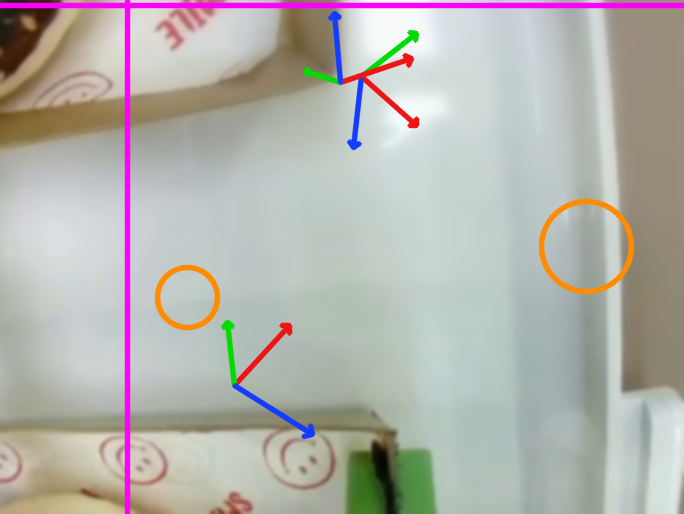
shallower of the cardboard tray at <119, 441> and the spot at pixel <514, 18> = The spot at pixel <514, 18>
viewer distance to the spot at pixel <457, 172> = 15 cm
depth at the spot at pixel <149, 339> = 17 cm
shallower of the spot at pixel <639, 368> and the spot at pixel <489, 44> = The spot at pixel <489, 44>
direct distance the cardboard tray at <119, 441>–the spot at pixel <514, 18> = 13 cm
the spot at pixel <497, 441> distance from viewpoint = 16 cm
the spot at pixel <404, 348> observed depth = 16 cm
